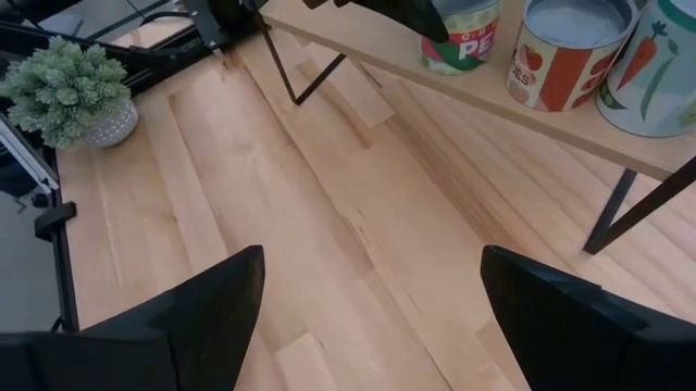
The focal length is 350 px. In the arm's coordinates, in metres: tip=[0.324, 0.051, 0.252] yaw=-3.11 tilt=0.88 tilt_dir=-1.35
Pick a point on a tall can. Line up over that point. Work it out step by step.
Tall can: pixel (452, 58)
Spot straight below the gripper: (418, 346)
Error right in the picture ≈ 0.053 m
Error up in the picture ≈ 0.192 m
Picture right, in the arm's axes = (cos(yaw), sin(yaw)) = (cos(-3.11), sin(-3.11)) = (-1.000, -0.032)
Picture up, in the arm's axes = (-sin(yaw), cos(yaw)) = (0.032, -1.000)
Move = error right * picture right + error up * picture up = 0.053 * (-1.000, -0.032) + 0.192 * (0.032, -1.000) = (-0.047, -0.194) m
Goal = tip + move = (0.324, 0.051) + (-0.047, -0.194) = (0.277, -0.143) m
Length of the move = sqrt((-0.047)^2 + (-0.194)^2) = 0.200 m
Lined up to begin with (within 0.02 m)? 0.200 >= 0.02, so no
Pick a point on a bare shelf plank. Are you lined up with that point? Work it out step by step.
Bare shelf plank: pixel (353, 30)
Spot straight below the gripper: (418, 346)
Error right in the picture ≈ -0.029 m
Error up in the picture ≈ 0.269 m
Picture right, in the arm's axes = (cos(yaw), sin(yaw)) = (cos(-3.11), sin(-3.11)) = (-1.000, -0.032)
Picture up, in the arm's axes = (-sin(yaw), cos(yaw)) = (0.032, -1.000)
Move = error right * picture right + error up * picture up = -0.029 * (-1.000, -0.032) + 0.269 * (0.032, -1.000) = (0.038, -0.268) m
Goal = tip + move = (0.324, 0.051) + (0.038, -0.268) = (0.362, -0.217) m
Length of the move = sqrt(0.038^2 + (-0.268)^2) = 0.271 m
Lined up (within 0.02 m)? 0.271 >= 0.02, so no
